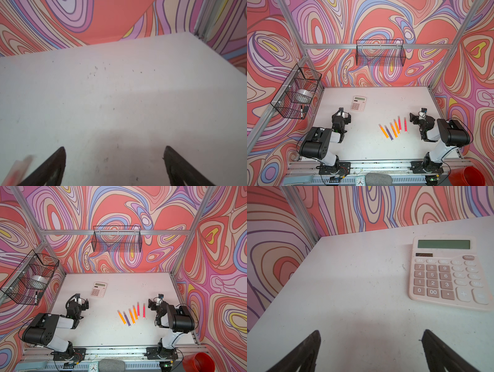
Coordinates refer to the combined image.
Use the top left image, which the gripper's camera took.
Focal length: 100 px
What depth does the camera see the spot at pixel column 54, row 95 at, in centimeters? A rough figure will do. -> 22cm
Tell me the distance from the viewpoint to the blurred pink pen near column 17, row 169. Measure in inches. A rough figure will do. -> 5in
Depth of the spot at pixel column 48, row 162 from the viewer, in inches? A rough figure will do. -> 3in
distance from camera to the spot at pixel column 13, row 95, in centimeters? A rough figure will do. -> 23cm
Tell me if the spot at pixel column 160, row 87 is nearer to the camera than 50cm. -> yes
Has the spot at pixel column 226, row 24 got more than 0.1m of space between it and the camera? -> yes
